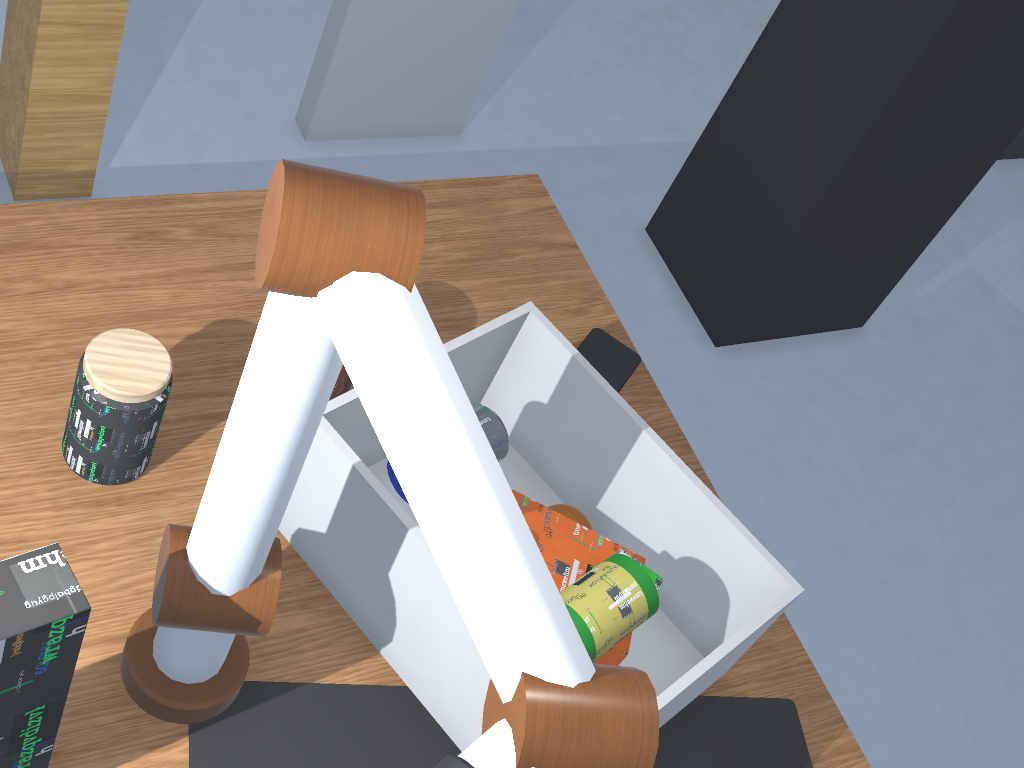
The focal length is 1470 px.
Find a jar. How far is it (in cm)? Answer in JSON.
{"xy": [117, 406], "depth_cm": 131.2}
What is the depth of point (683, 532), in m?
1.473
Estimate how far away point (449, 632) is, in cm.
130.0
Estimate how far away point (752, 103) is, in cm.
294.4
